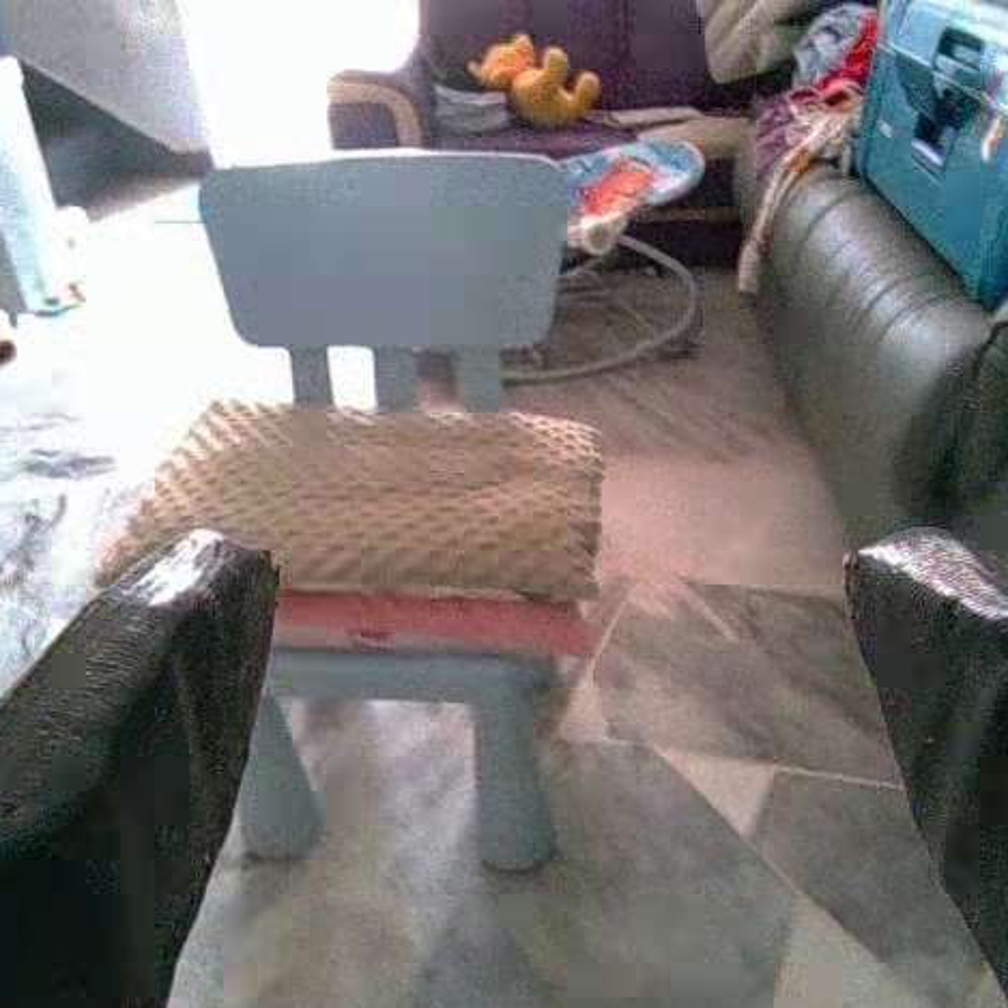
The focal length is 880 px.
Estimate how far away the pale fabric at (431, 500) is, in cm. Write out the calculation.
Actual span ≈ 43.4 cm
Opposite edges: (144, 490), (599, 507)
Span in the image = √((599 - 144)² + (507 - 490)²) = 455 px
Distance from the camera = focal length · actual span / span in the image = 880 · 43.4 / 455 = 83.9 cm
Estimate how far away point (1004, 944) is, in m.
0.075
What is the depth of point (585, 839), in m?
0.977
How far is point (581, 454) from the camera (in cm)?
86.1
